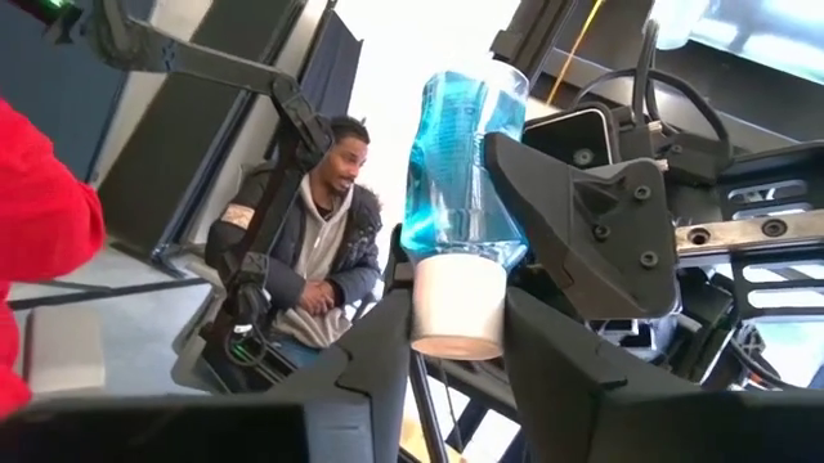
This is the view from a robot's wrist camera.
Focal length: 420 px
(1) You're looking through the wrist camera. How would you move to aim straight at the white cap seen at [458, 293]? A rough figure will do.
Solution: Roughly 0 cm left and 1 cm up.
